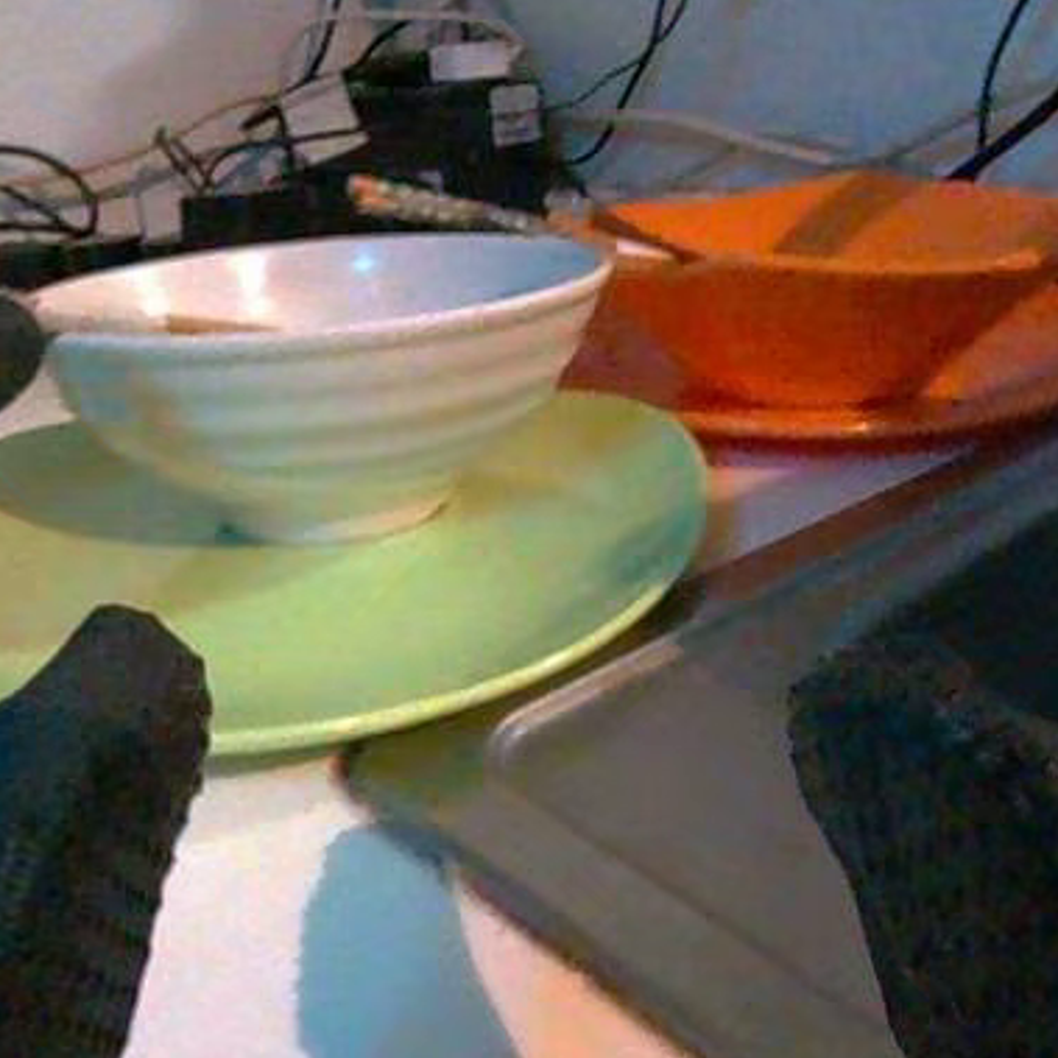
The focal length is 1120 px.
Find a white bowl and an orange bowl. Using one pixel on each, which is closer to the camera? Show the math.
White bowl: pixel (330, 425), depth ≈ 24.5 cm
Orange bowl: pixel (788, 314), depth ≈ 32.2 cm
Compare the depths: 24.5 < 32.2
Closer to the camera: white bowl
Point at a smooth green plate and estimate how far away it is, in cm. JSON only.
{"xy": [330, 643], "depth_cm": 23.8}
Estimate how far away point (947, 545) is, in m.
0.283
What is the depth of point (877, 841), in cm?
8.9
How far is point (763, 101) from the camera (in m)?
0.583
